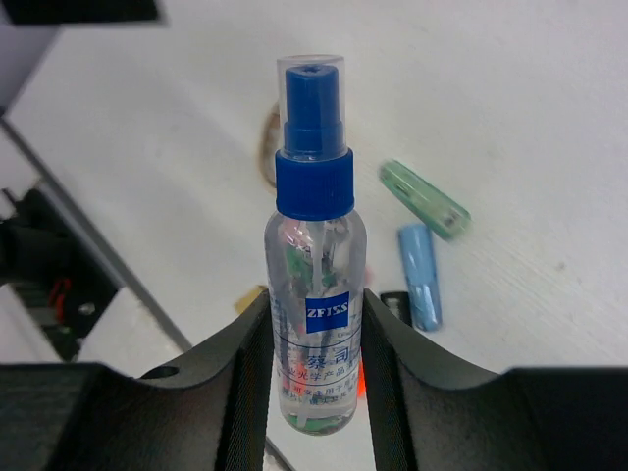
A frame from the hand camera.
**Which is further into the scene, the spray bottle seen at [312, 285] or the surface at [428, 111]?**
The surface at [428, 111].

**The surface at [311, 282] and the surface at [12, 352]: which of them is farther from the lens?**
the surface at [12, 352]

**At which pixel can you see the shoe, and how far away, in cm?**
I can't find the shoe in this picture.

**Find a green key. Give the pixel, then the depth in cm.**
I can't see the green key here.

